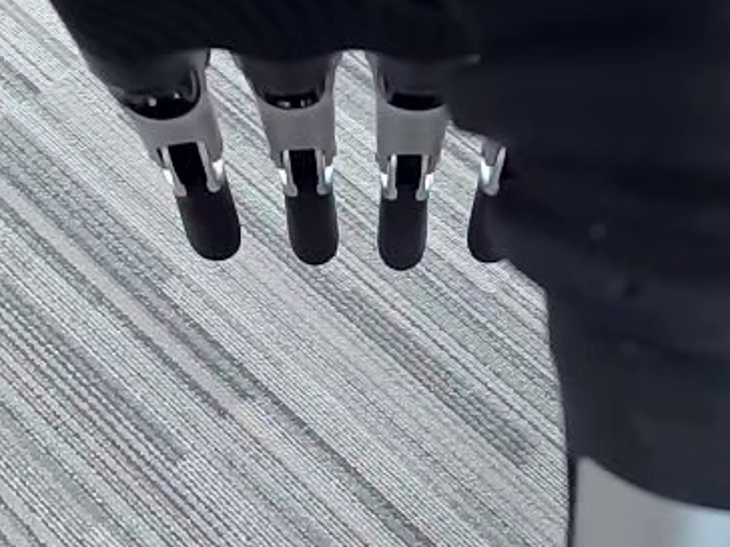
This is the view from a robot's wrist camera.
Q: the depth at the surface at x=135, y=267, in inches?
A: Approximately 22.5 in.
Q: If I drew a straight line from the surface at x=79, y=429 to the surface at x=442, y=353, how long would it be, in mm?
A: Around 318 mm, point to point.
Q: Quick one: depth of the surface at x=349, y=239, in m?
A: Around 0.610 m.
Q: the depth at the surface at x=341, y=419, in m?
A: Roughly 0.518 m from the viewpoint.
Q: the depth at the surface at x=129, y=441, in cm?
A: Maybe 49.2 cm.
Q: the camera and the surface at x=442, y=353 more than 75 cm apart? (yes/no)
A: no
